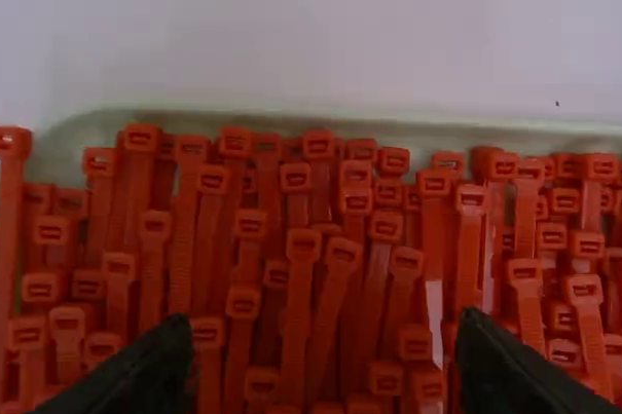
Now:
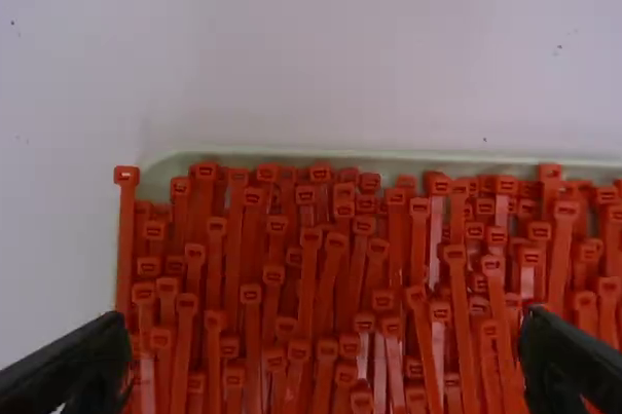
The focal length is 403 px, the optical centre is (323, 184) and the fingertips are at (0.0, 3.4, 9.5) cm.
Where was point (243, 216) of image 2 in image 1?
[197, 209]
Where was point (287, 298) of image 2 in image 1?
[264, 339]
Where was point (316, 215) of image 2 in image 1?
[312, 209]
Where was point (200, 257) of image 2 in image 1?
[128, 273]
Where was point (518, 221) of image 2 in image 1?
[613, 222]
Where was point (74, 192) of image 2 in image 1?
out of view
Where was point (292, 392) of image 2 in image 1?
out of view
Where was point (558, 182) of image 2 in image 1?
out of view
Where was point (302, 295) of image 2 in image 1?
[289, 334]
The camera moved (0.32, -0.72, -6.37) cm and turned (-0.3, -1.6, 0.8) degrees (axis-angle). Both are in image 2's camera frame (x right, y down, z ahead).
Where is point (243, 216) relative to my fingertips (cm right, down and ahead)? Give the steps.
Match in image 1: (197, 209)
Lens distortion: small
Without the rotation = (197, 209) rotated by (0.3, 1.6, -0.8) degrees = (210, 208)
Parallax in x = 210 - 243 = -33 px
Pixels from centre = 210 - 323 = -113 px
Depth = (focal length * move right - pixels from centre * move ahead) / parallax = (403 * 0.32 - (-113) * (-6.37)) / (-33) = (128.96 - 719.81) / (-33) = -590.85 / (-33) = 17.9 cm
Right of the camera = (x - centre x) * depth / focal length = (243 - 323) * 17.9 / 403 = -3.6 cm
Down from the camera = (y - centre y) * depth / focal length = (216 - 184) * 17.9 / 403 = 1.4 cm
From the fingertips = (right, down, depth) - fingertips = (-3.6, 1.4, 17.9) - (0.0, 3.4, 9.5) = (-3.6, -2.0, 8.4) cm
Between the fingers? no
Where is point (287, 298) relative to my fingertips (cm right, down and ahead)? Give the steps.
Match in image 1: (264, 339)
Lens distortion: small
Without the rotation = (264, 339) rotated by (0.3, 1.6, -0.8) degrees = (278, 337)
Parallax in y = 337 - 298 = 39 px
Pixels from centre = 337 - 184 = 153 px
Depth = (focal length * move down - pixels from centre * move ahead) / parallax = (403 * (-0.72) - 153 * (-6.37)) / 39 = (-290.16 - (-974.61)) / 39 = 684.45 / 39 = 17.6 cm
Right of the camera = (x - centre x) * depth / focal length = (287 - 323) * 17.6 / 403 = -1.6 cm
Down from the camera = (y - centre y) * depth / focal length = (298 - 184) * 17.6 / 403 = 5.0 cm
From the fingertips = (right, down, depth) - fingertips = (-1.6, 5.0, 17.6) - (0.0, 3.4, 9.5) = (-1.6, 1.6, 8.1) cm
Between the fingers? no
